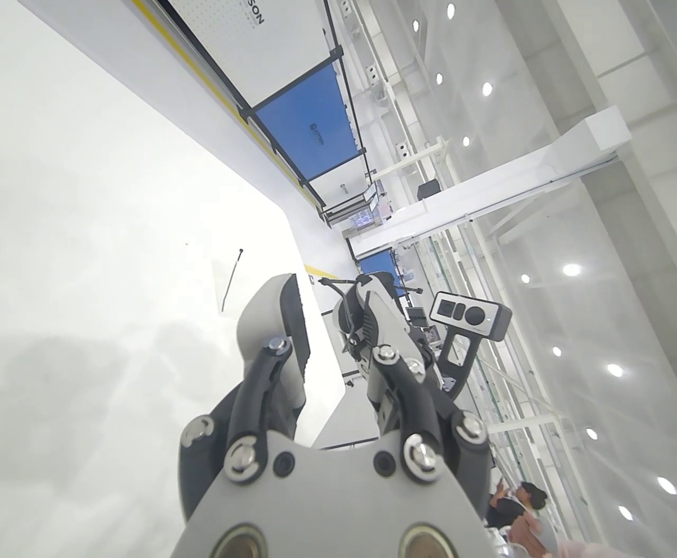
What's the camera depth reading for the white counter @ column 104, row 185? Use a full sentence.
In this image, the depth of the white counter @ column 104, row 185 is roughly 0.24 m.

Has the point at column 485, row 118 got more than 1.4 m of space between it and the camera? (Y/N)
Y.

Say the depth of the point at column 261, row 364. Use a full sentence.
The depth of the point at column 261, row 364 is 0.08 m.

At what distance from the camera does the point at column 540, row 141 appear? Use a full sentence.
The camera is separated from the point at column 540, row 141 by 2.74 m.

